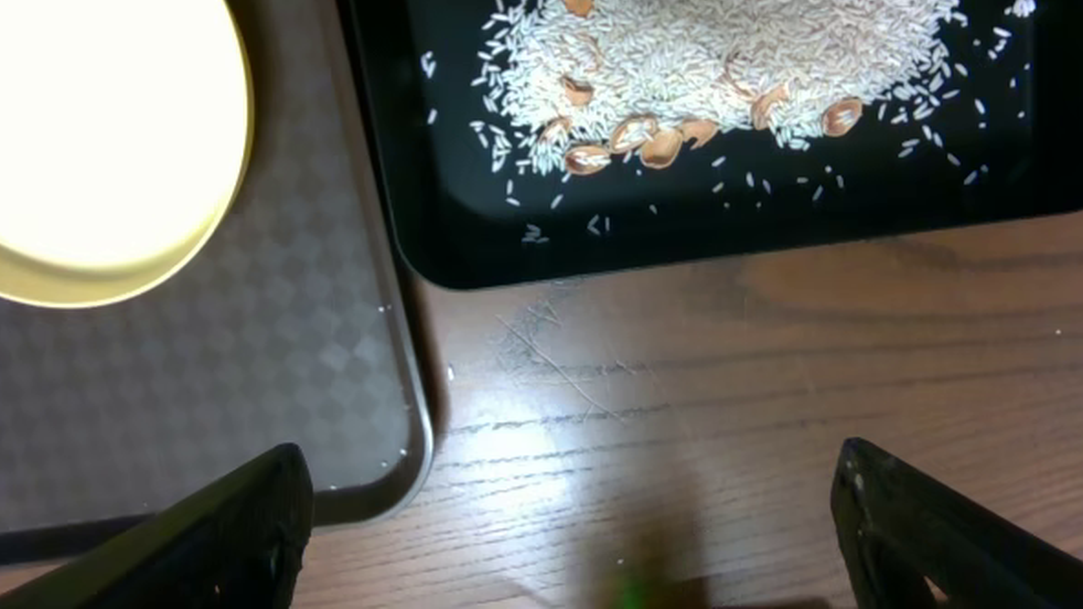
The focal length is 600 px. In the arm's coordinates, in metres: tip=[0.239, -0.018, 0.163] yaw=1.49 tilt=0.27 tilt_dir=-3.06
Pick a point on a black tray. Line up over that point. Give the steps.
Black tray: at (1063, 154)
Going straight down, the gripper lands at: (579, 290)
Offset right in the picture ≈ 0.199 m
Offset up in the picture ≈ 0.061 m
Picture right, in the arm's axes = (cos(yaw), sin(yaw)) = (cos(1.49), sin(1.49)) = (0.081, 0.997)
Picture up, in the arm's axes = (-sin(yaw), cos(yaw)) = (-0.997, 0.081)
Move = offset right × picture right + offset up × picture up = 0.199 × (0.081, 0.997) + 0.061 × (-0.997, 0.081) = (-0.045, 0.203) m
Goal = tip + move = (0.239, -0.018) + (-0.045, 0.203) = (0.194, 0.185) m
Distance to move = √((-0.045)² + 0.203²) = 0.208 m
Lined up before moving (within 0.02 m)? 0.208 ≥ 0.02, so no
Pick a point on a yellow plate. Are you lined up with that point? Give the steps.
Yellow plate: at (116, 81)
Going straight down, the gripper lands at: (579, 290)
Offset right in the picture ≈ -0.206 m
Offset up in the picture ≈ 0.092 m
Picture right, in the arm's axes = (cos(yaw), sin(yaw)) = (cos(1.49), sin(1.49)) = (0.081, 0.997)
Picture up, in the arm's axes = (-sin(yaw), cos(yaw)) = (-0.997, 0.081)
Move = offset right × picture right + offset up × picture up = -0.206 × (0.081, 0.997) + 0.092 × (-0.997, 0.081) = (-0.108, -0.198) m
Goal = tip + move = (0.239, -0.018) + (-0.108, -0.198) = (0.131, -0.216) m
Distance to move = √((-0.108)² + (-0.198)²) = 0.226 m
Lined up (within 0.02 m)? 0.226 ≥ 0.02, so no
